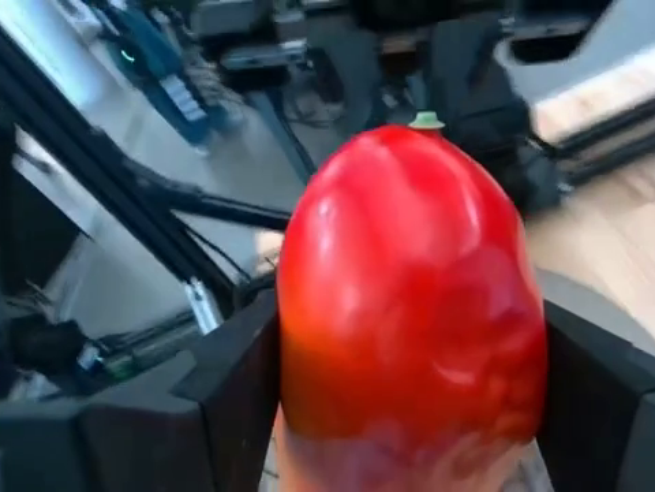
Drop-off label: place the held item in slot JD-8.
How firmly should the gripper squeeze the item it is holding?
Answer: Gently, to avoid denting it
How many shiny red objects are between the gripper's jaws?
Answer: There is one shiny red object between the jaws.
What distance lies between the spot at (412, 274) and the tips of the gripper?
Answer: roughly 3.5 centimetres
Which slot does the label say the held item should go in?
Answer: Slot JD-8
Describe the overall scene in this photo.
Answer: A glossy red, rounded object with a small green tip sits between two dark gripper jaws. Behind it is a blurry workspace with black bars, cables and other equipment over a pale floor.
